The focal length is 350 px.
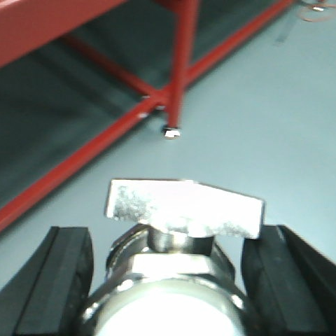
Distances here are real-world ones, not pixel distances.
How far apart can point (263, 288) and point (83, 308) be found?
5.1 centimetres

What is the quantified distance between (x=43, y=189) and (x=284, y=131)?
1006 mm

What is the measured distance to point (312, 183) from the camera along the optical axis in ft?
4.385

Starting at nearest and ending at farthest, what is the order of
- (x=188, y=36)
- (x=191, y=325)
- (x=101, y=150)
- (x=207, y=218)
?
(x=191, y=325)
(x=207, y=218)
(x=188, y=36)
(x=101, y=150)

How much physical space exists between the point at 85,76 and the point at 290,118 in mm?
974

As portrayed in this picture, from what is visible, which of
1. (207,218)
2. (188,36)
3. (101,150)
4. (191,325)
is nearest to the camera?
(191,325)

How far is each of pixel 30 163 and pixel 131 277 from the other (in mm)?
1334

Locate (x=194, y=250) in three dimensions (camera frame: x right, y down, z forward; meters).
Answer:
(0.008, 0.025, 0.108)

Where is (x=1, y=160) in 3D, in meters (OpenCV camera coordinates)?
(-0.649, -0.029, 1.352)

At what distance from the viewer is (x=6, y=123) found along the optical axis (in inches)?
57.97

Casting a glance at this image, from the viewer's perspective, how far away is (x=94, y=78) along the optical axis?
5.436 ft

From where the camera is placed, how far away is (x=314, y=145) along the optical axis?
1455 millimetres

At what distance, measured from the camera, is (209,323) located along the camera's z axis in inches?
3.42

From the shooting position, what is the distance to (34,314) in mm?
85

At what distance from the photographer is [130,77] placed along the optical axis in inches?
64.08

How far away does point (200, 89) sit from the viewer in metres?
1.635

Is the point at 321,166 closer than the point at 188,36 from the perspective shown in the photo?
No

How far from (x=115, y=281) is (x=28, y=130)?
1.467 meters

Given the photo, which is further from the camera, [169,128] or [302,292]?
[169,128]

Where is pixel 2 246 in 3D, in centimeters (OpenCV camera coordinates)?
(-53.3, 25.1, 113.1)

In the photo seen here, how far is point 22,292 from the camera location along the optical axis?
92mm

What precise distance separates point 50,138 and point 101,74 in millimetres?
461

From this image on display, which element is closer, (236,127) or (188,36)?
(188,36)
